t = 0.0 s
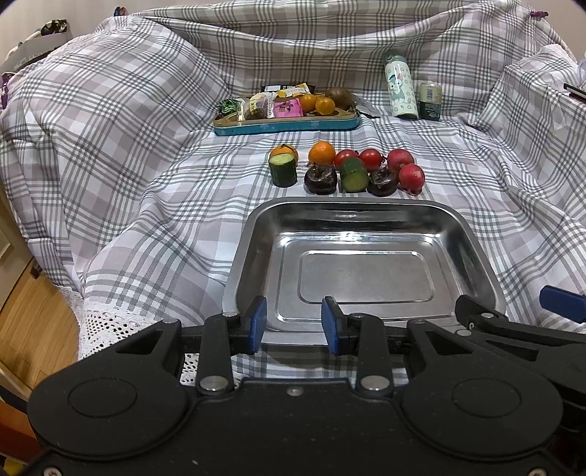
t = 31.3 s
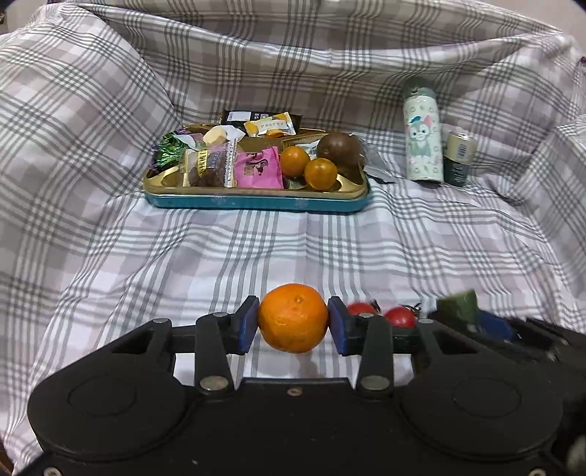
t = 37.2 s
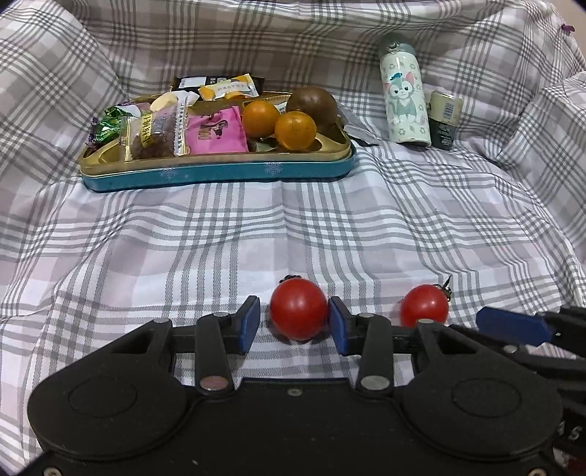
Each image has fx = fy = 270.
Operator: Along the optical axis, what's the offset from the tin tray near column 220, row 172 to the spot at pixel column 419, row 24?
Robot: 4.8cm.
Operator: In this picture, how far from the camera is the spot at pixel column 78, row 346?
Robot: 11.9cm.
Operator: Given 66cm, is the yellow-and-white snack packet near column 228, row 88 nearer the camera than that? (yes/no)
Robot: Yes.
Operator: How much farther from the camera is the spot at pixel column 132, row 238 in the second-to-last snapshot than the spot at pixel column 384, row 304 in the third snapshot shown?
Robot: 10.5cm.
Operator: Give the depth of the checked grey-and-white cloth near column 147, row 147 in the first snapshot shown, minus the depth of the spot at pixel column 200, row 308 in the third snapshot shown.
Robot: 26.2cm.
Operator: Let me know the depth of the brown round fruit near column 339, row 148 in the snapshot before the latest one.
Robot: 33.7cm.
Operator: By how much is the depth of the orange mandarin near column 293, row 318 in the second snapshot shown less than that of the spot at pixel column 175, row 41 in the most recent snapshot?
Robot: 16.4cm.
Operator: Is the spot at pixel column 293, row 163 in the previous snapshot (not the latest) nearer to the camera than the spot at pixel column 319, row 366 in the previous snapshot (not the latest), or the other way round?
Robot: The spot at pixel column 319, row 366 in the previous snapshot (not the latest).
